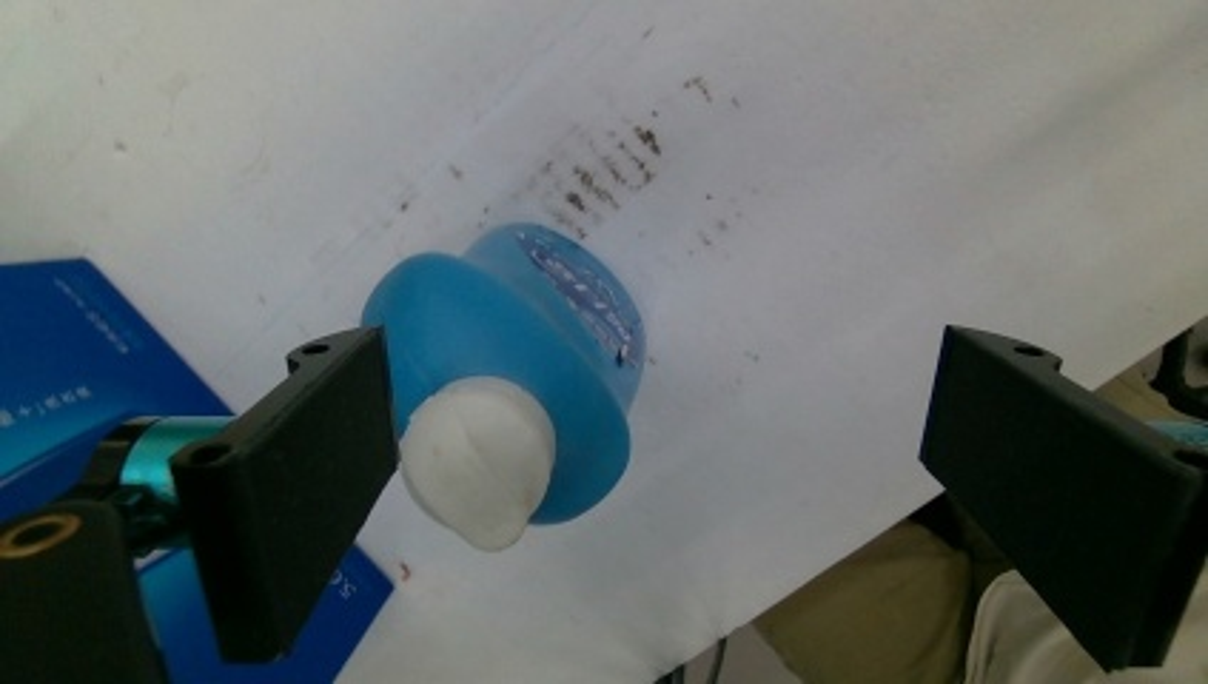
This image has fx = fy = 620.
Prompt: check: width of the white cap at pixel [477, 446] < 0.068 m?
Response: yes

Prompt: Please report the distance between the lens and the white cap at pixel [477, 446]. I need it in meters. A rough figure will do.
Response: About 0.12 m.

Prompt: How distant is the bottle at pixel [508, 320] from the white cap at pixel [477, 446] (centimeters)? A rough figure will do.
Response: Close to 4 cm.

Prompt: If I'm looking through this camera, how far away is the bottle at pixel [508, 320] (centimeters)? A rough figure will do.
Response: About 15 cm.

